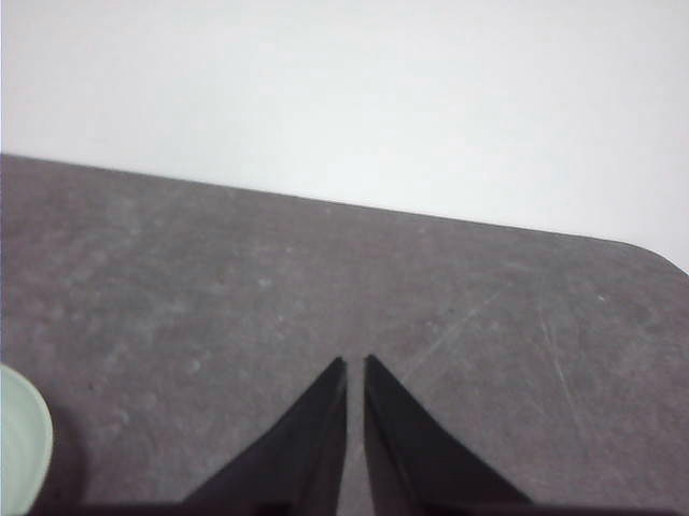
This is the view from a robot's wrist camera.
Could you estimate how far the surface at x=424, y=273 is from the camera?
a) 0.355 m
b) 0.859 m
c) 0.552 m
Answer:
c
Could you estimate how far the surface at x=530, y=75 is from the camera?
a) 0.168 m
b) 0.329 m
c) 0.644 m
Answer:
c
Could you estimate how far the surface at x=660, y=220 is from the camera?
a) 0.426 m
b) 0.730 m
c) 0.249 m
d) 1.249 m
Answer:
b
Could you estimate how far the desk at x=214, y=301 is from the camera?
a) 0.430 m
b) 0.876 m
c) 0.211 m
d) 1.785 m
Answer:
a
